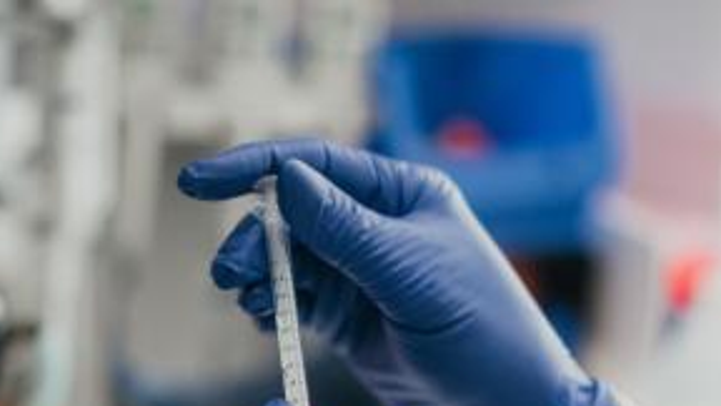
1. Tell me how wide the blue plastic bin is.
Roughly 0.6 ft.
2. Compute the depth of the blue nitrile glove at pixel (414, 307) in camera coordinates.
Around 2.7 ft.
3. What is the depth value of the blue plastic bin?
The blue plastic bin sits about 5.8 ft away.
